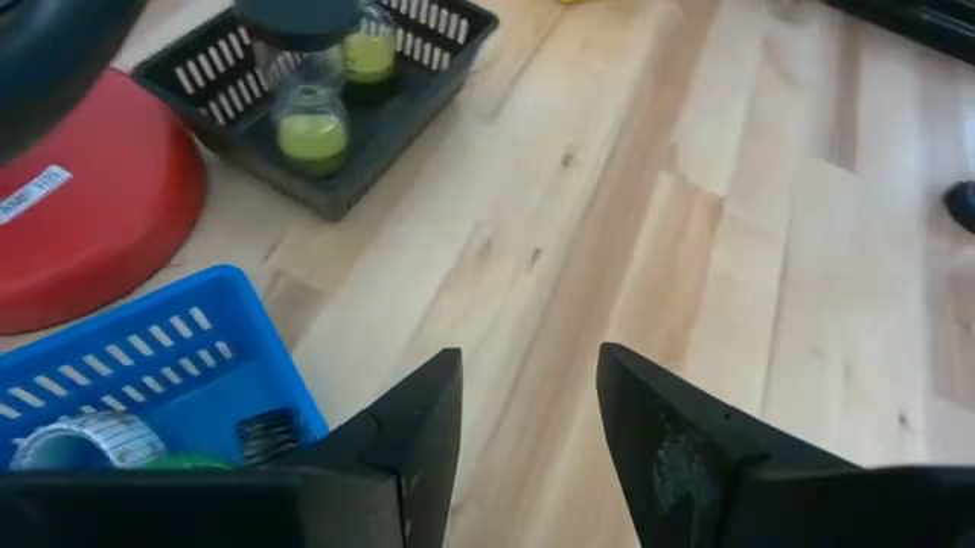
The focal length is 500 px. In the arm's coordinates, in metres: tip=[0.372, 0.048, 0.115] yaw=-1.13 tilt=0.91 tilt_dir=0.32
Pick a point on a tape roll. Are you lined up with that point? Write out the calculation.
Tape roll: at (69, 446)
Where the gripper would land, going straight down: (471, 470)
Offset right in the picture ≈ -0.146 m
Offset up in the picture ≈ -0.002 m
Picture right, in the arm's axes = (cos(yaw), sin(yaw)) = (cos(-1.13), sin(-1.13)) = (0.427, -0.904)
Picture up, in the arm's axes = (-sin(yaw), cos(yaw)) = (0.904, 0.427)
Move = offset right × picture right + offset up × picture up = -0.146 × (0.427, -0.904) + (-0.002) × (0.904, 0.427) = (-0.064, 0.131) m
Target = tip + move = (0.372, 0.048) + (-0.064, 0.131) = (0.308, 0.179) m
Distance to move = √((-0.064)² + 0.131²) = 0.146 m
Lined up (within 0.02 m)? 0.146 ≥ 0.02, so no
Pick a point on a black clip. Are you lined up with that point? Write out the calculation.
Black clip: at (270, 436)
Where the gripper would land, going straight down: (471, 470)
Offset right in the picture ≈ -0.075 m
Offset up in the picture ≈ 0.001 m
Picture right, in the arm's axes = (cos(yaw), sin(yaw)) = (cos(-1.13), sin(-1.13)) = (0.427, -0.904)
Picture up, in the arm's axes = (-sin(yaw), cos(yaw)) = (0.904, 0.427)
Move = offset right × picture right + offset up × picture up = -0.075 × (0.427, -0.904) + 0.001 × (0.904, 0.427) = (-0.031, 0.068) m
Target = tip + move = (0.372, 0.048) + (-0.031, 0.068) = (0.341, 0.116) m
Distance to move = √((-0.031)² + 0.068²) = 0.075 m
Lined up (within 0.02 m)? 0.075 ≥ 0.02, so no
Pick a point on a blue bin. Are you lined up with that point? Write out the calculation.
Blue bin: at (145, 366)
Where the gripper would land, going straight down: (471, 470)
Offset right in the picture ≈ -0.130 m
Offset up in the picture ≈ 0.027 m
Picture right, in the arm's axes = (cos(yaw), sin(yaw)) = (cos(-1.13), sin(-1.13)) = (0.427, -0.904)
Picture up, in the arm's axes = (-sin(yaw), cos(yaw)) = (0.904, 0.427)
Move = offset right × picture right + offset up × picture up = -0.130 × (0.427, -0.904) + 0.027 × (0.904, 0.427) = (-0.031, 0.129) m
Target = tip + move = (0.372, 0.048) + (-0.031, 0.129) = (0.341, 0.177) m
Distance to move = √((-0.031)² + 0.129²) = 0.133 m
Lined up (within 0.02 m)? 0.133 ≥ 0.02, so no
